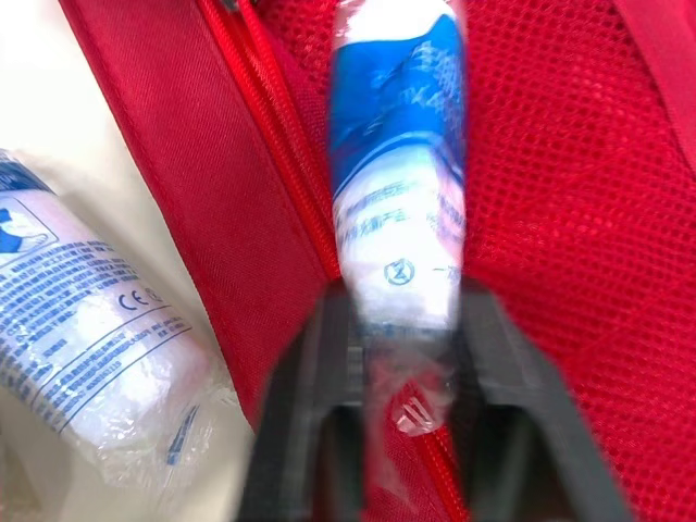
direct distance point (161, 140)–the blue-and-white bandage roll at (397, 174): 0.067 metres
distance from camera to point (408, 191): 0.074 metres
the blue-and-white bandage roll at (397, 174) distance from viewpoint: 0.076 metres
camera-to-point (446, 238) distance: 0.074 metres
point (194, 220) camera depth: 0.107 metres
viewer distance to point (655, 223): 0.110 metres
